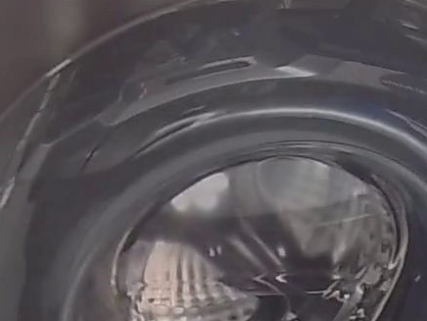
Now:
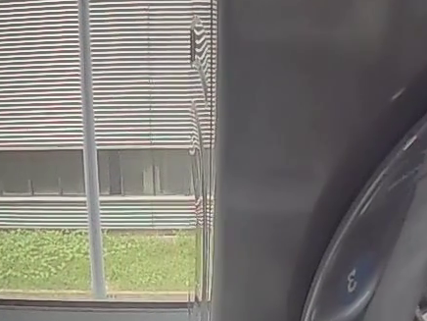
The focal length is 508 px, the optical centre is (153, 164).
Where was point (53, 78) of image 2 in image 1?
out of view
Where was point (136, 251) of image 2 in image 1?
out of view
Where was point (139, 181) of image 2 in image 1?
out of view
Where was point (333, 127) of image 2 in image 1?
out of view
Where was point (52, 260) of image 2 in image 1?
out of view
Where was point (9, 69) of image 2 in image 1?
out of view
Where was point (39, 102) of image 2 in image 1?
out of view
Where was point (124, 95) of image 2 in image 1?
out of view
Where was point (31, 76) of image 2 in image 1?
out of view
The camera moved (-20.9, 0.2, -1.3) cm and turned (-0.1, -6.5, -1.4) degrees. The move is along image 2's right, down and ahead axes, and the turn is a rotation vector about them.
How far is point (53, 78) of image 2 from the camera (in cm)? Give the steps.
Same point in image 1: out of view, so can't triangulate
Estimated depth: about 98.3 cm
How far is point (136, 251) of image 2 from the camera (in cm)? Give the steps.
Same point in image 1: out of view, so can't triangulate
Estimated depth: about 108.6 cm
